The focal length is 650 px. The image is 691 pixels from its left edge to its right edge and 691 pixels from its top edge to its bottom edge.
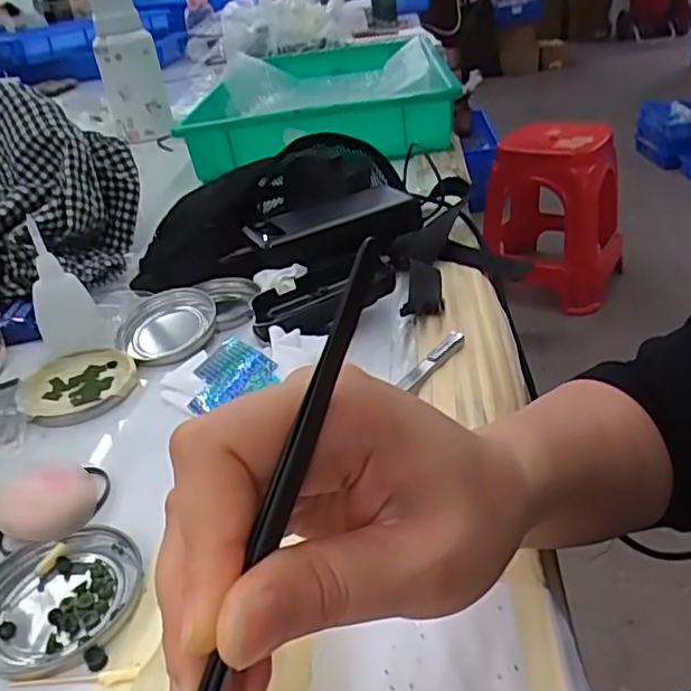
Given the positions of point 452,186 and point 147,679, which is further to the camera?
point 452,186

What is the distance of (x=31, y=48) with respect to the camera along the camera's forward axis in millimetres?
1951

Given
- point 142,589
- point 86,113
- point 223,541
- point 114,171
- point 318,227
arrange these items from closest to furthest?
point 223,541, point 142,589, point 318,227, point 114,171, point 86,113

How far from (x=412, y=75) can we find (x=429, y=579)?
1.03 metres

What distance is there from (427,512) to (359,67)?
3.972 feet

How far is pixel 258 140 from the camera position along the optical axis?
0.83m

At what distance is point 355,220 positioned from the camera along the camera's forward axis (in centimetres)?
57.6

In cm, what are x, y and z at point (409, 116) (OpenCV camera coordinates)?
(7.7, -27.3, 77.8)

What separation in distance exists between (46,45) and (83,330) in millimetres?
1780

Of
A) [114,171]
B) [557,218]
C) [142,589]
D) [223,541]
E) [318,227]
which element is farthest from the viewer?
[557,218]

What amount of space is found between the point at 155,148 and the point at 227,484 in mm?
1085

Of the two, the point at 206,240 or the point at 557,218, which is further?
the point at 557,218

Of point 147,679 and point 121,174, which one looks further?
point 121,174

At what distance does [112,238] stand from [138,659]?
1.572 ft

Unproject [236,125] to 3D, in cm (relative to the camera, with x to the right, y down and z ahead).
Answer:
(-13.4, -27.1, 80.1)

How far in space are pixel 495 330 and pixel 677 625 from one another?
2.821 ft

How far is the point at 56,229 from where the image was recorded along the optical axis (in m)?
0.58

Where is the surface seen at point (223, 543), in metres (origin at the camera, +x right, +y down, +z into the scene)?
(-0.026, 0.041, 0.136)

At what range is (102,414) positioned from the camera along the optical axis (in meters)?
0.44

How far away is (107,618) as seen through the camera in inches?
11.74

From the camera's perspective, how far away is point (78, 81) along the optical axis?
1.96 metres

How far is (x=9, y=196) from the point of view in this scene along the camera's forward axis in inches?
22.72

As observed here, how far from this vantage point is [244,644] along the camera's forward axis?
12.6cm
